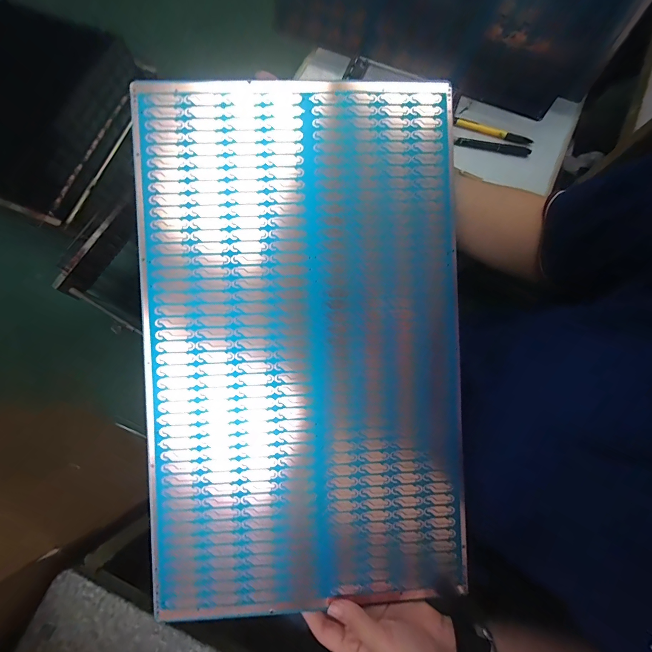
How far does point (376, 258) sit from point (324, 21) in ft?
1.525

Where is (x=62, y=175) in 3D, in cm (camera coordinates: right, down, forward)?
(-70.1, -39.9, 89.1)

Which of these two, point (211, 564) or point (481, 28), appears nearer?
point (211, 564)

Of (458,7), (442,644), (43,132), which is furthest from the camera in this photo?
(43,132)

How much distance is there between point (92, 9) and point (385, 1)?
1726mm

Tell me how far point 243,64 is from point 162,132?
2115 millimetres

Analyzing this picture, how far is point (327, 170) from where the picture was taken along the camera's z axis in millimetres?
329

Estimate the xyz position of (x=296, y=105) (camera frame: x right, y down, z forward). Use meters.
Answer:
(-0.029, -0.214, 0.325)

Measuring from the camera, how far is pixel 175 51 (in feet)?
5.582

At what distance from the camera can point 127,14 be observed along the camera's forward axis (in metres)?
1.588

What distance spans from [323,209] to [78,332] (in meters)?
0.796

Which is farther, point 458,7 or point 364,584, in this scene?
point 458,7

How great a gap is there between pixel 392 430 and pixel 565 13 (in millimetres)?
636

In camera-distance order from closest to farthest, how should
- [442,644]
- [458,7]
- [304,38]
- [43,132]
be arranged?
[442,644] < [458,7] < [304,38] < [43,132]

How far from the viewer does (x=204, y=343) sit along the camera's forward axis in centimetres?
32.8

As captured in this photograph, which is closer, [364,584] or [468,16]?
[364,584]

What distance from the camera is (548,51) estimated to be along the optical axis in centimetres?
53.2

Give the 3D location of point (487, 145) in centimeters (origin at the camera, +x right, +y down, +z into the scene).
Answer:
(26.4, -29.6, 54.8)

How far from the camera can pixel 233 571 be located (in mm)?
326

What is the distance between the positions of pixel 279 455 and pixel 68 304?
830 mm

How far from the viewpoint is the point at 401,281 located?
33.6 centimetres

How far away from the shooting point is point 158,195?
0.321 meters

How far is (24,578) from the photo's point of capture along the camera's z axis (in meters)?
0.377
